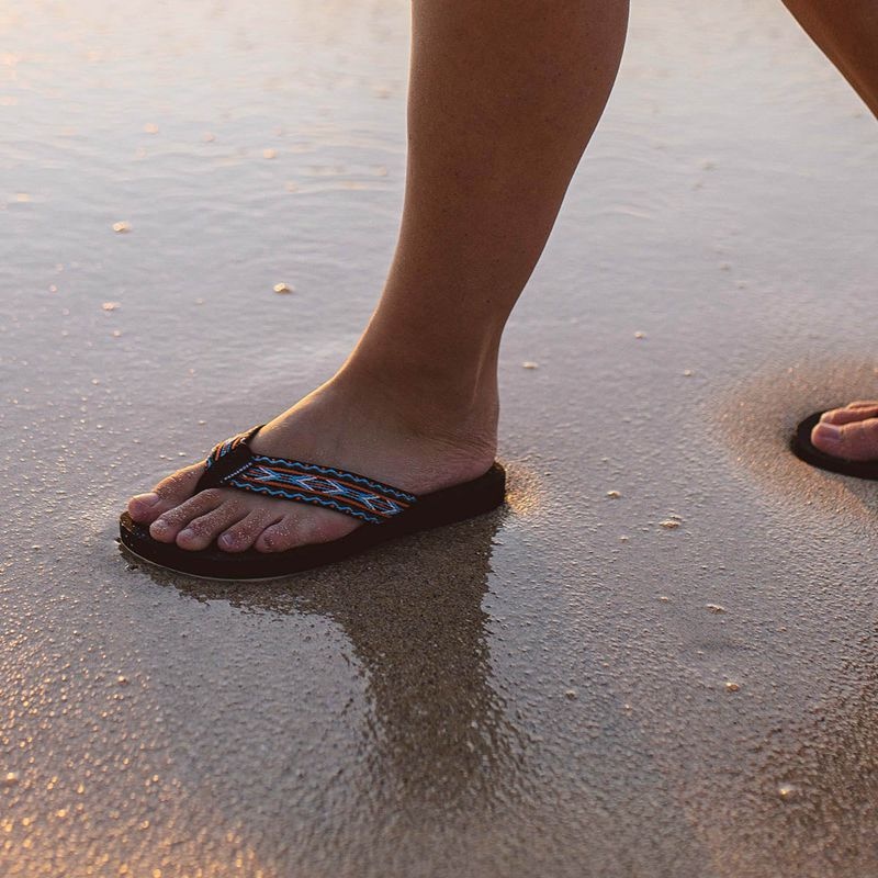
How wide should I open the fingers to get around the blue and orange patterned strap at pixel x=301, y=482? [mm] 26mm
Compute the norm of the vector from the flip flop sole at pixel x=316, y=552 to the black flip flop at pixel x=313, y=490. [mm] 50mm
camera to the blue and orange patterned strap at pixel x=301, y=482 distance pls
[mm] 1199mm
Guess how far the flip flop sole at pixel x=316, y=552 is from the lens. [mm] 1164mm
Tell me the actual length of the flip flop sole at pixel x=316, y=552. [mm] 242mm
